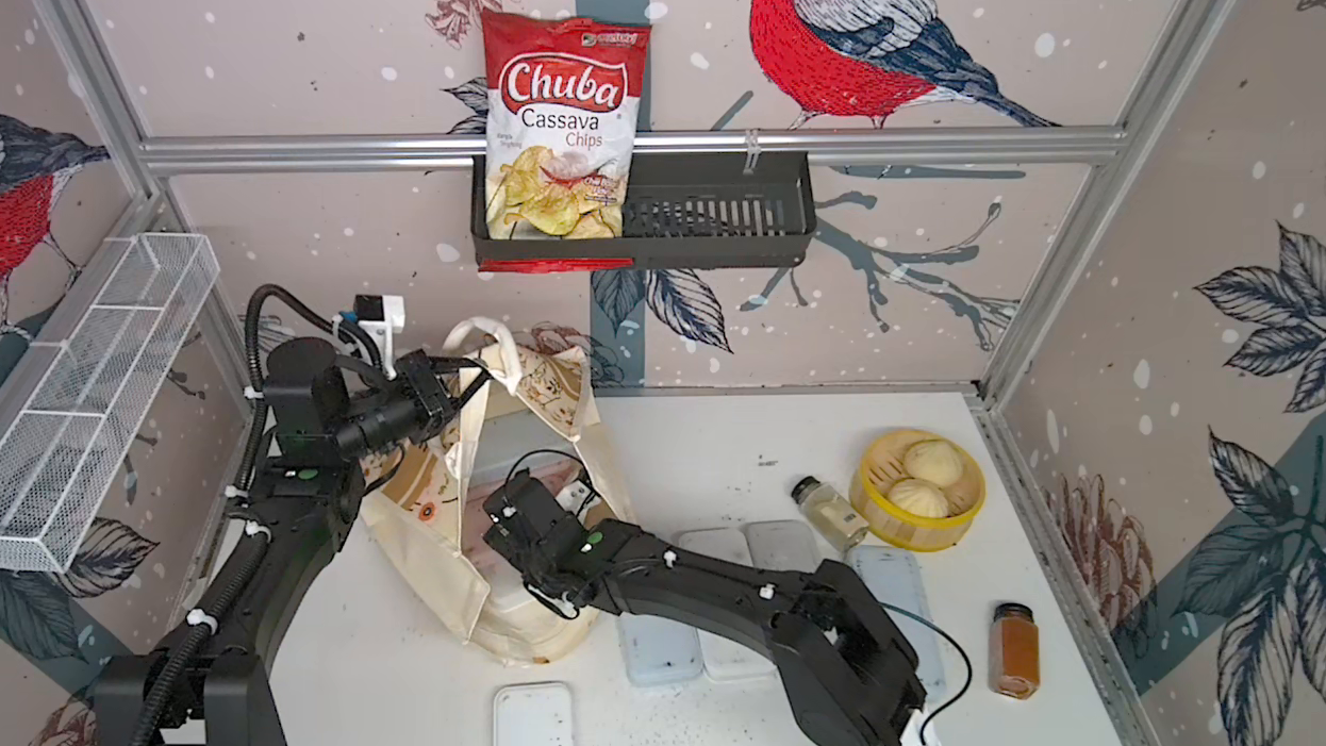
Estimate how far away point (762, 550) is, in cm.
101.4
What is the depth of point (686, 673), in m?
0.91
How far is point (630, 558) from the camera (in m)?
0.69
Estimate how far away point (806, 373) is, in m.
1.26
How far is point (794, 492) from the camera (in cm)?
107.4
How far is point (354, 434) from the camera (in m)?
0.70
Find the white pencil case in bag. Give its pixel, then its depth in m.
(533, 723), 0.868 m
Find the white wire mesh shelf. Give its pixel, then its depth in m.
(132, 334), 0.871 m
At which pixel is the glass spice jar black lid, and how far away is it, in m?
(827, 511), 1.041 m
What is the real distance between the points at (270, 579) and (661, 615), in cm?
31.8
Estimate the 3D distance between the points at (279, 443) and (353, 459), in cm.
6.3
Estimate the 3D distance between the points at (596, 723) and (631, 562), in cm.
29.7
